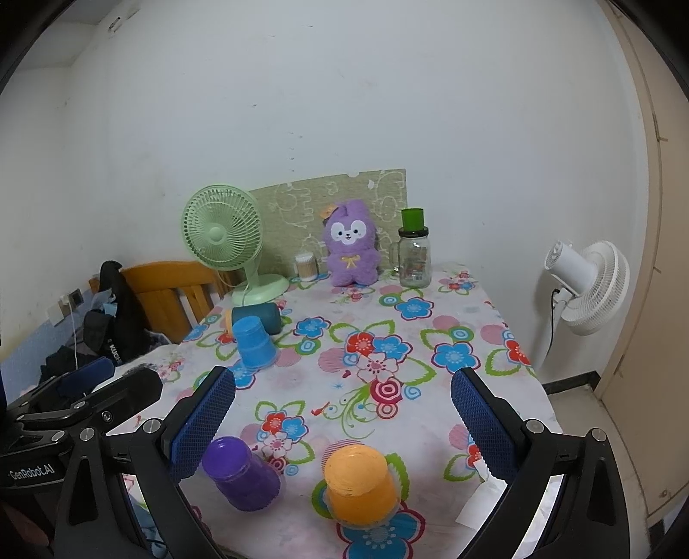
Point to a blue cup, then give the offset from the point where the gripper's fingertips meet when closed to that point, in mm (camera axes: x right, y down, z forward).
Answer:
(255, 342), offset (-145, 43, 292)

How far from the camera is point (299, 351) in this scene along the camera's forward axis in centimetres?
47.4

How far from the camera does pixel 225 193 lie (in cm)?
52.6

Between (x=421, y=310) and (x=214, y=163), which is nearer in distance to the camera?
(x=421, y=310)

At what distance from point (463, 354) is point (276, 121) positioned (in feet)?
2.388

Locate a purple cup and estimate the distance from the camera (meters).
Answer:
(241,474), 0.186 meters

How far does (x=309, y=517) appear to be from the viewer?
20.3 cm

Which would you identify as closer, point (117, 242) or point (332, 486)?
point (332, 486)

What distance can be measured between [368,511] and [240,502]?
0.133 m

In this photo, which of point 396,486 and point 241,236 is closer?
point 396,486

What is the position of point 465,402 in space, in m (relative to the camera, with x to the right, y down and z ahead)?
(0.050, 0.044, 0.093)

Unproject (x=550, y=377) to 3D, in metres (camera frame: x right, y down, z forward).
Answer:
(0.959, 0.381, 0.898)

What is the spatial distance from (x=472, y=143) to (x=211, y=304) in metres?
1.004

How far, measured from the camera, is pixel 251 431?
0.319m

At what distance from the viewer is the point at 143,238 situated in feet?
2.667

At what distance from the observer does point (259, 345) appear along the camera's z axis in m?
0.426

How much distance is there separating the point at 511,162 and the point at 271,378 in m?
0.806

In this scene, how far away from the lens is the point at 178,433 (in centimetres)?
6.3

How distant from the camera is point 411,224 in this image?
57.4 cm

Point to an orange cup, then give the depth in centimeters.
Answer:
[359, 483], 17.1 centimeters
